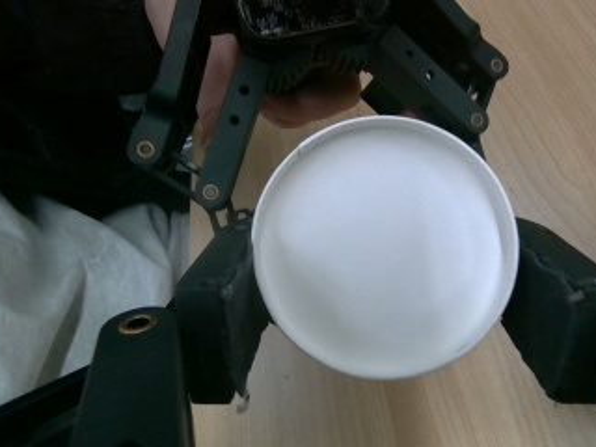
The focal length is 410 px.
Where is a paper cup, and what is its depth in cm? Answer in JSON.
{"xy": [384, 237], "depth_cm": 8.3}
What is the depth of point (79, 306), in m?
0.251
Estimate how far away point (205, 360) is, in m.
0.070
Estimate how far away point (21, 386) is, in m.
0.205
